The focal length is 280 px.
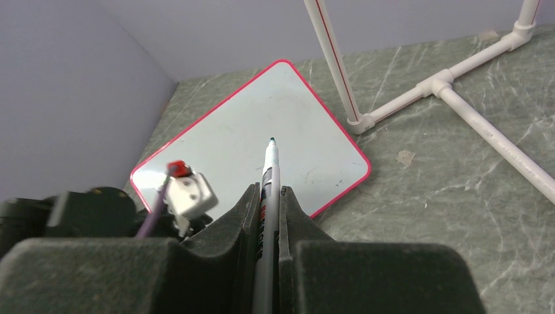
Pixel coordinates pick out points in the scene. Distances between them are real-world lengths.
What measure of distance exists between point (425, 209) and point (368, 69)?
38.6 cm

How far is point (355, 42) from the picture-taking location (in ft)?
2.46

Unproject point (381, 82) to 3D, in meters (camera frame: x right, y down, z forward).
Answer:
(0.240, -0.179, 0.685)

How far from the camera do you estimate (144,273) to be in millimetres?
33

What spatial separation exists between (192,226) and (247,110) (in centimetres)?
30.6

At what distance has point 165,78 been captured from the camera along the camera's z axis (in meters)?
1.06

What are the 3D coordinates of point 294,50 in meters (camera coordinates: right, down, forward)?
(0.035, -0.307, 0.822)

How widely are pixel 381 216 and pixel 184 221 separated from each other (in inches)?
14.24

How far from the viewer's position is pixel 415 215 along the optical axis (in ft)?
1.65

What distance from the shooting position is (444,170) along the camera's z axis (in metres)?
0.52

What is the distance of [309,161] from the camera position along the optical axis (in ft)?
1.82

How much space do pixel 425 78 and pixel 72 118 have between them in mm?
924

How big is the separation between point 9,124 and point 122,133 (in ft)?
0.92

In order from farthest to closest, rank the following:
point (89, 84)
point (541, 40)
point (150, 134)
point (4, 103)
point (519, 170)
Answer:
point (150, 134), point (89, 84), point (4, 103), point (541, 40), point (519, 170)

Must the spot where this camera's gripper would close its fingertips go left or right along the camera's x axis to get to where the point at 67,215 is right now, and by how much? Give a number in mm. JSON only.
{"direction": "left", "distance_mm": 182}

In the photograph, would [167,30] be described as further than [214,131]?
Yes

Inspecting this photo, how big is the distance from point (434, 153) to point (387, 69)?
26.2cm

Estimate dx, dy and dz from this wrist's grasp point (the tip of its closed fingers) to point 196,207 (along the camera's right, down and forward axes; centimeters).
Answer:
(-8.9, 3.9, 16.5)

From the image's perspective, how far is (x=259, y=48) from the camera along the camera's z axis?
2.796 ft

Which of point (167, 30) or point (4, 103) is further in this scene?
point (167, 30)

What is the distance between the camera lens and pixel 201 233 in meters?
0.09

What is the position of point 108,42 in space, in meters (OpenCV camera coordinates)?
(-0.539, -0.351, 0.872)

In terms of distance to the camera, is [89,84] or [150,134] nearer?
[89,84]

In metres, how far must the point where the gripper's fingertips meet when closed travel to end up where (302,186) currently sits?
0.41

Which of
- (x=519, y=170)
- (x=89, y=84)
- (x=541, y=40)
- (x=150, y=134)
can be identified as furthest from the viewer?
(x=150, y=134)

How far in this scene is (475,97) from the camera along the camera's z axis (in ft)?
1.87

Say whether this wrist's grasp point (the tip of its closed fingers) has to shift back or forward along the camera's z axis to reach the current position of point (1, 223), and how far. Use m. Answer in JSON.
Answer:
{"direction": "forward", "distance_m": 0.117}
